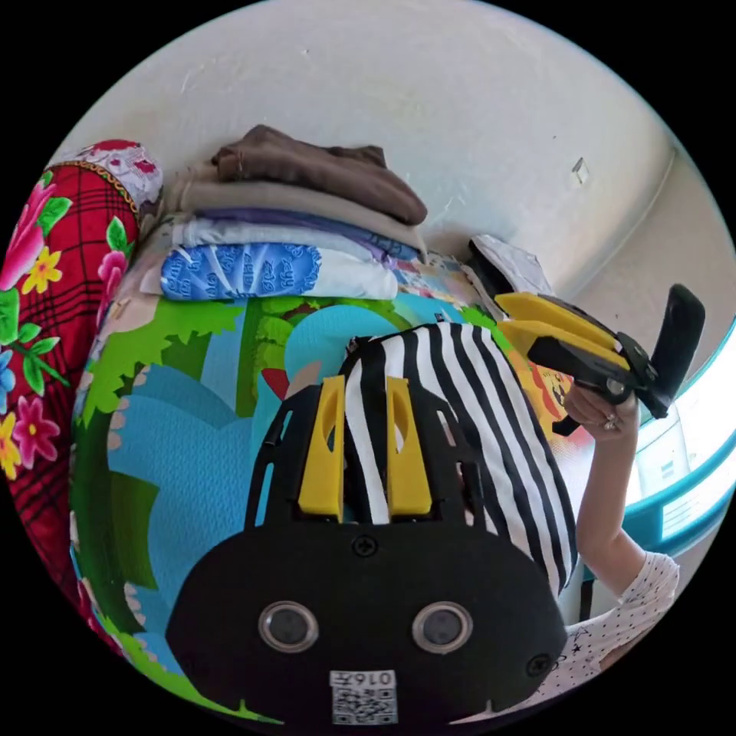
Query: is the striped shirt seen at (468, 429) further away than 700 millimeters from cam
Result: no
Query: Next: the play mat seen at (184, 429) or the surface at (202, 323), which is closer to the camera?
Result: play mat seen at (184, 429)
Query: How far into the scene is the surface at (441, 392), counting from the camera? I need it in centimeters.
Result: 32.9
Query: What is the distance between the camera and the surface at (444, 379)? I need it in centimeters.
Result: 35.0
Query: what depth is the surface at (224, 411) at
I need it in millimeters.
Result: 207
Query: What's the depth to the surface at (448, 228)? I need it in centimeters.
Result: 66.5
